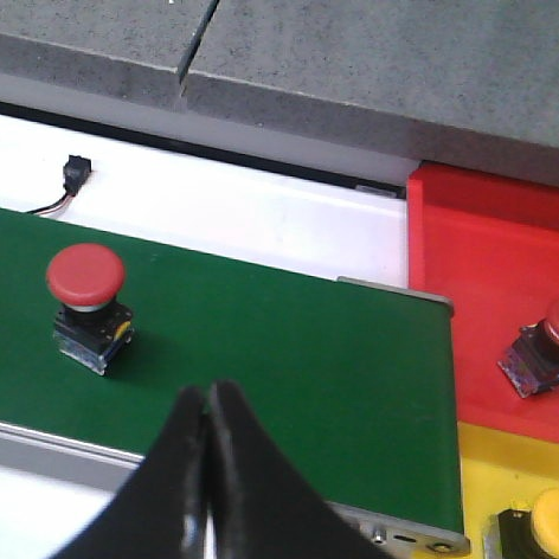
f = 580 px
- Sweeping your eyes across the image from left to right, which do you reach first, the red button at (x=84, y=272) or the yellow button at (x=558, y=514)?
- the red button
- Measuring horizontal pixel position from the image's left edge, is the yellow button at (x=558, y=514) nearer to that edge than the red button at (x=84, y=272)?
- no
- Starting a slow downward pan at the top of the picture, which would a viewer see before the other: the yellow button at (x=558, y=514) or the red button at (x=84, y=272)?
- the red button
